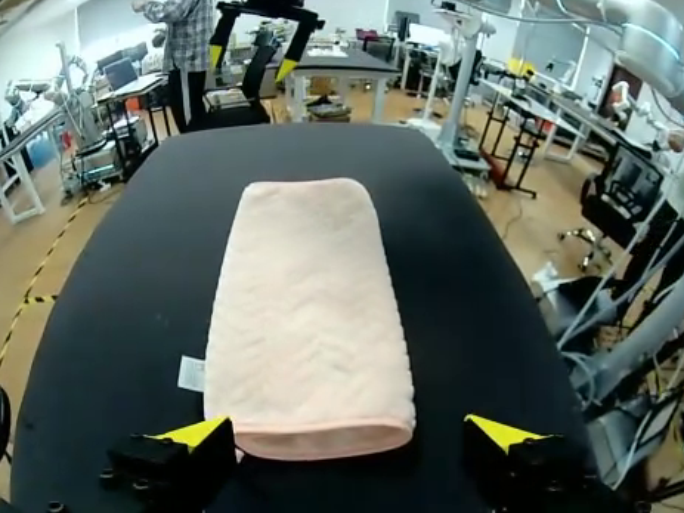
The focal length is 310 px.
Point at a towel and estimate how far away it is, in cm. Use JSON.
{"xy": [309, 376], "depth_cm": 24.1}
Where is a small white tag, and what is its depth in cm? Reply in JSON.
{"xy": [191, 379], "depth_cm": 24.6}
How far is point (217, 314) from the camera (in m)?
0.28
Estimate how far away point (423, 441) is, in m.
0.25
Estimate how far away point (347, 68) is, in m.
1.34
